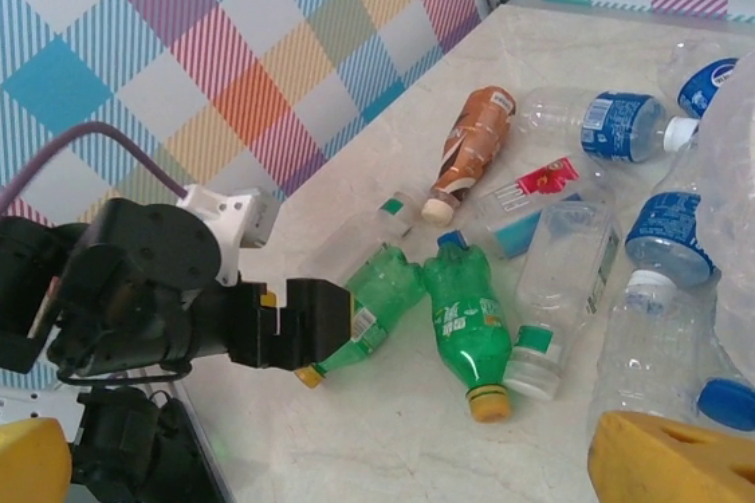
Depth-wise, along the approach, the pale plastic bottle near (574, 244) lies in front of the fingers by 320mm.
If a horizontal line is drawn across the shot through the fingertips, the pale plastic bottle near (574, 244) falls above it.
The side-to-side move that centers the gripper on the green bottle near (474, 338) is 123mm to the right.
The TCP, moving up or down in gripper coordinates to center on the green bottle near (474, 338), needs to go 184mm down.
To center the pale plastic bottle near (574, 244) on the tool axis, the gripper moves 206mm to the right and 117mm down.
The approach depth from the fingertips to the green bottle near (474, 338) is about 283mm.
